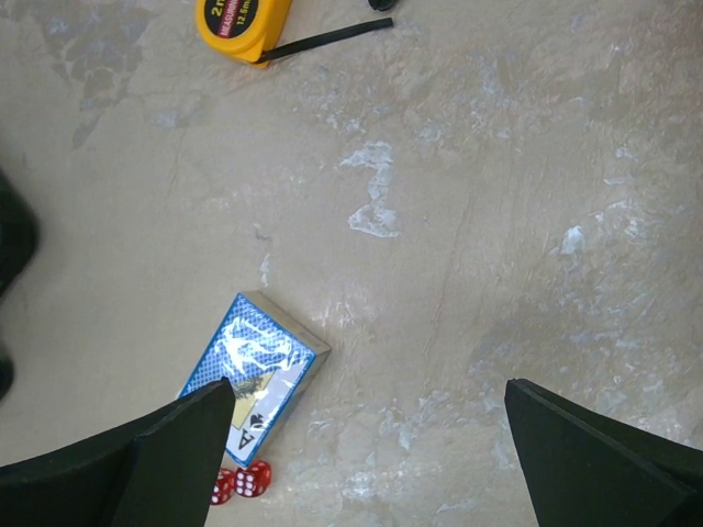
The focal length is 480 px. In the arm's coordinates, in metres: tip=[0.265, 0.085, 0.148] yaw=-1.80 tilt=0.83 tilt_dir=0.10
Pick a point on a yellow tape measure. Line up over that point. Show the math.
Yellow tape measure: at (240, 24)
Where the gripper would land: (450, 339)
Error right in the image ≈ -0.122 m
Error up in the image ≈ 0.194 m
Image right, in the arm's axes = (cos(yaw), sin(yaw)) = (cos(-1.80), sin(-1.80)) = (-0.227, -0.974)
Image up, in the arm's axes = (-sin(yaw), cos(yaw)) = (0.974, -0.227)
Move = error right · image right + error up · image up = -0.122 · (-0.227, -0.974) + 0.194 · (0.974, -0.227) = (0.217, 0.075) m
New position = tip + move = (0.265, 0.085) + (0.217, 0.075) = (0.482, 0.160) m
Distance to move = √(0.217² + 0.075²) = 0.230 m
Lined up before the move (within 0.02 m)? 0.230 ≥ 0.02, so no
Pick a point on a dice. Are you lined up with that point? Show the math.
Dice: at (253, 478)
Where the gripper would land: (450, 339)
Error right in the image ≈ -0.125 m
Error up in the image ≈ -0.091 m
Image right, in the arm's axes = (cos(yaw), sin(yaw)) = (cos(-1.80), sin(-1.80)) = (-0.227, -0.974)
Image up, in the arm's axes = (-sin(yaw), cos(yaw)) = (0.974, -0.227)
Move = error right · image right + error up · image up = -0.125 · (-0.227, -0.974) + (-0.091) · (0.974, -0.227) = (-0.060, 0.142) m
New position = tip + move = (0.265, 0.085) + (-0.060, 0.142) = (0.205, 0.227) m
Distance to move = √((-0.060)² + 0.142²) = 0.154 m
Lined up (within 0.02 m)? 0.154 ≥ 0.02, so no
